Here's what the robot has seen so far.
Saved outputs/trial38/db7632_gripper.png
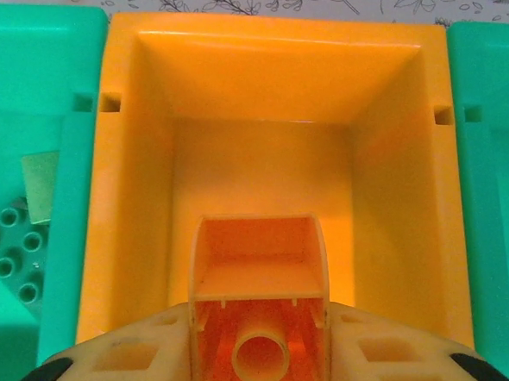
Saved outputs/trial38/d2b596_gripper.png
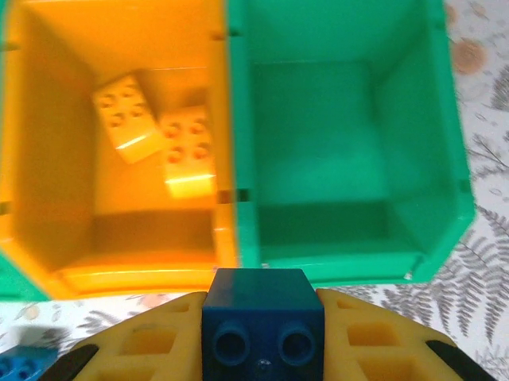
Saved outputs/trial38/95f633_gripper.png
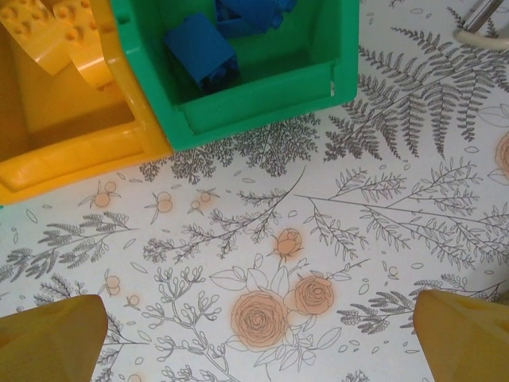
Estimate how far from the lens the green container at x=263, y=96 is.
18.4 centimeters.
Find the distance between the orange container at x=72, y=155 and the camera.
18.8 centimeters.
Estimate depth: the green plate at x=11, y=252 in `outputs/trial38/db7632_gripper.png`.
15.5 centimeters.
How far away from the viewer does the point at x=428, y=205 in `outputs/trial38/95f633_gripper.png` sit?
21.4 centimeters.
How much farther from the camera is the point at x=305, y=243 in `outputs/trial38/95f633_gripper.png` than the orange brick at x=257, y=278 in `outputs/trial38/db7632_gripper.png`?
12.8 centimeters.
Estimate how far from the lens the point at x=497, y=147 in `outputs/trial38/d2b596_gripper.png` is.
23.8 centimeters.
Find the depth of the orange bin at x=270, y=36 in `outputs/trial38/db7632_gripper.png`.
11.7 centimeters.
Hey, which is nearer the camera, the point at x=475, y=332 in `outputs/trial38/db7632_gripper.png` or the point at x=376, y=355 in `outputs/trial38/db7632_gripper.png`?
The point at x=376, y=355 in `outputs/trial38/db7632_gripper.png`.
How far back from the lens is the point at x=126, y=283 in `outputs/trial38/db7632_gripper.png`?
11.1 centimeters.
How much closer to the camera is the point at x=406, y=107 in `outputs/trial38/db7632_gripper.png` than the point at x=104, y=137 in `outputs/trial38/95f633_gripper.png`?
5.5 centimeters.
